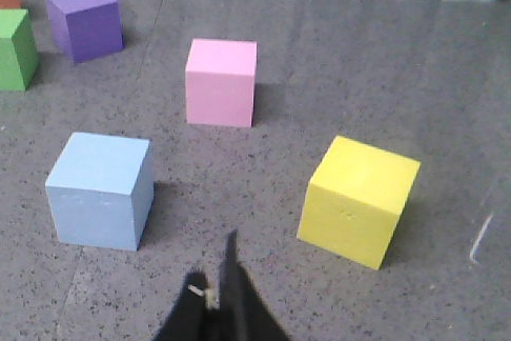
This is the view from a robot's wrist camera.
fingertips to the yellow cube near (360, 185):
254 millimeters
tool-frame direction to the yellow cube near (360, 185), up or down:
down
